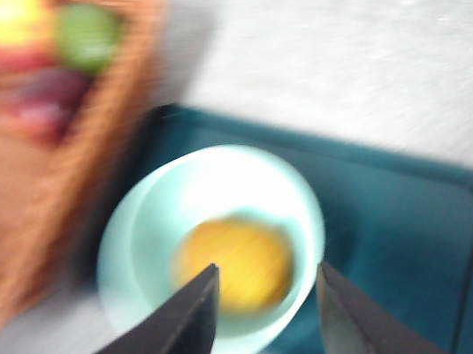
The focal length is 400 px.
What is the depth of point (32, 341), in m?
0.28
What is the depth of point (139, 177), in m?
0.31
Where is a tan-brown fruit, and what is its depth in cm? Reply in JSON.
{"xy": [234, 264], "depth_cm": 23.0}
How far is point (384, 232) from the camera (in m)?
0.26
